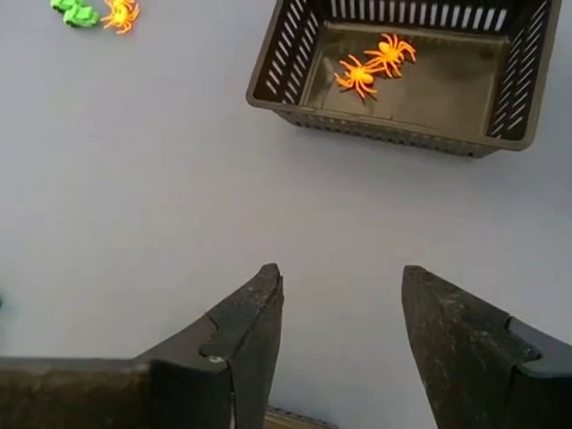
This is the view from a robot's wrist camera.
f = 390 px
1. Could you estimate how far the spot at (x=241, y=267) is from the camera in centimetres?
26.0 cm
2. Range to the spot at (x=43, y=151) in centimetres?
32.9 cm
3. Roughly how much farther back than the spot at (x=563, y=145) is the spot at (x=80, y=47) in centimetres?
11.9 cm
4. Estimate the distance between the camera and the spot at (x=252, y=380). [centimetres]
7.2 cm
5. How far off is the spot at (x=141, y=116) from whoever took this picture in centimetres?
31.2 cm
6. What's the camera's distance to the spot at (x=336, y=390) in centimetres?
22.7 cm
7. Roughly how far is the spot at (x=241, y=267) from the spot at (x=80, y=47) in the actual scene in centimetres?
25.5 cm
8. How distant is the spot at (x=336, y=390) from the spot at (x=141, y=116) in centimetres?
24.9 cm
